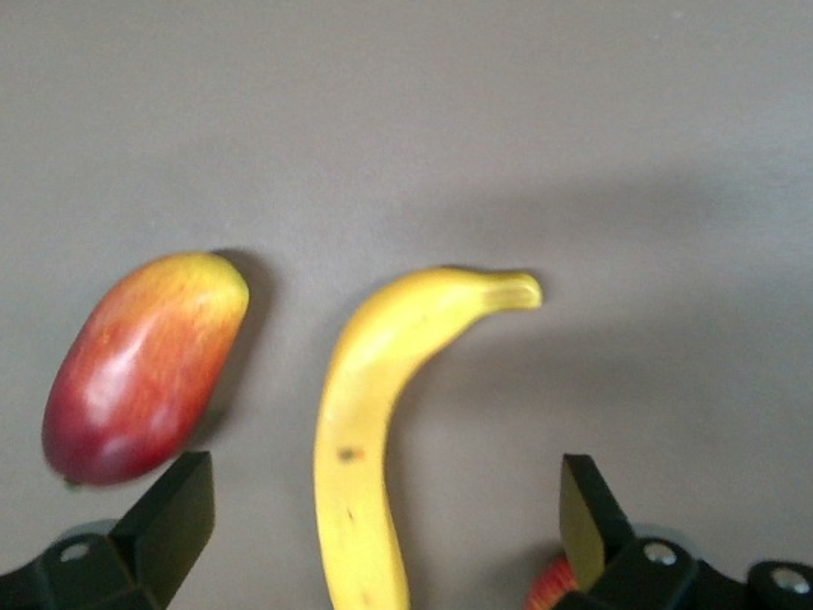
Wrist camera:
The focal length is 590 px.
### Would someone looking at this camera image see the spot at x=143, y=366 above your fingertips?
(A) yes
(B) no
A

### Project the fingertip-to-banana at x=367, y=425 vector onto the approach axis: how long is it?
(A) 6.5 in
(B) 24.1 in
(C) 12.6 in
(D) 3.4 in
D

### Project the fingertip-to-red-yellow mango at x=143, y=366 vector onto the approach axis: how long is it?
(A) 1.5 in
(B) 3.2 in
B

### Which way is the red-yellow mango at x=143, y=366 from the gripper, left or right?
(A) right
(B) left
B

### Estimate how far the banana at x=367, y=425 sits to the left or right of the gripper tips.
Left by 0.5 in

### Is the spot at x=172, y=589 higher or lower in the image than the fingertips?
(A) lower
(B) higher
A

